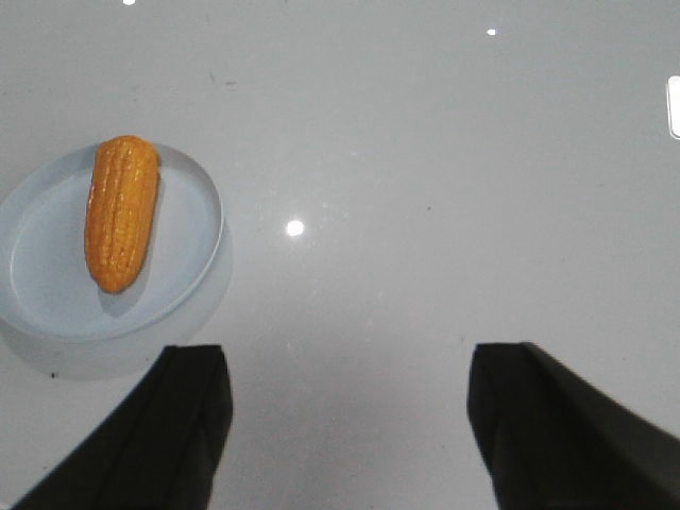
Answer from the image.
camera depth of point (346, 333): 37.7 cm
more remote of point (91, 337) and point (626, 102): point (626, 102)
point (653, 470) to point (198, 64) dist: 53.5 cm
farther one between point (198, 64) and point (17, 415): point (198, 64)
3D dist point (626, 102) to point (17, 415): 55.1 cm
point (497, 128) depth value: 46.9 cm
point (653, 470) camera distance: 6.9 cm
